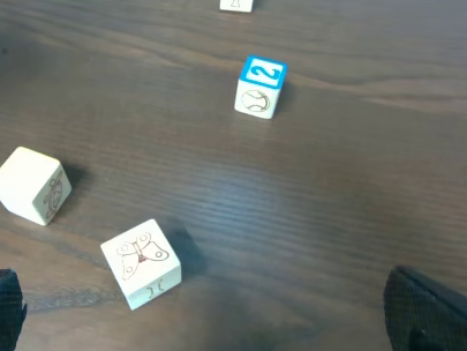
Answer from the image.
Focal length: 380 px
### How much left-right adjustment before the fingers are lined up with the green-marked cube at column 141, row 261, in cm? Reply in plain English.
Laterally, the green-marked cube at column 141, row 261 lies away from the gripper tips by 2.8 centimeters left.

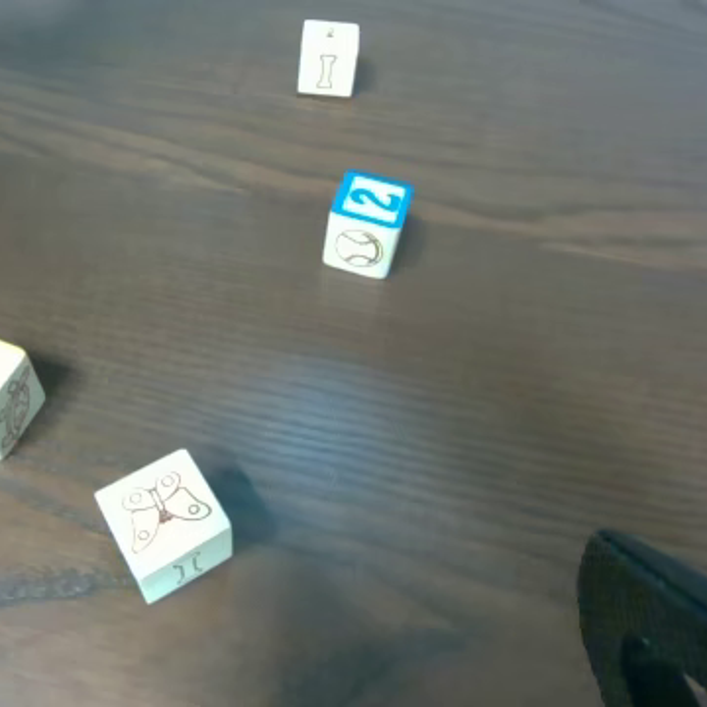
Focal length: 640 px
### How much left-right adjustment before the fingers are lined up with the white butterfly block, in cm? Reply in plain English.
Laterally, the white butterfly block lies away from the gripper tips by 2.8 centimeters left.

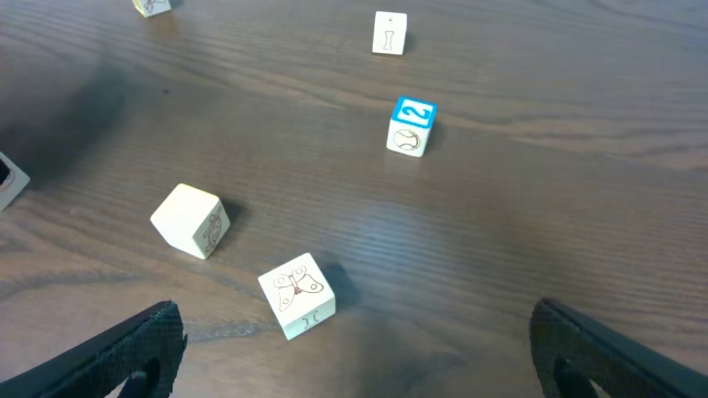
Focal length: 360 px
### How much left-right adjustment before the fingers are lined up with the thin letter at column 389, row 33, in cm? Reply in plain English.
Laterally, the thin letter at column 389, row 33 lies away from the gripper tips by 3.5 centimeters right.

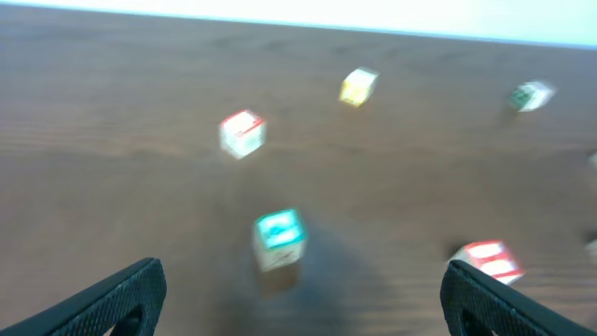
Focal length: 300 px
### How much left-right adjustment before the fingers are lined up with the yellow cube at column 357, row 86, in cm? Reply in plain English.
Laterally, the yellow cube at column 357, row 86 lies away from the gripper tips by 7.3 centimeters right.

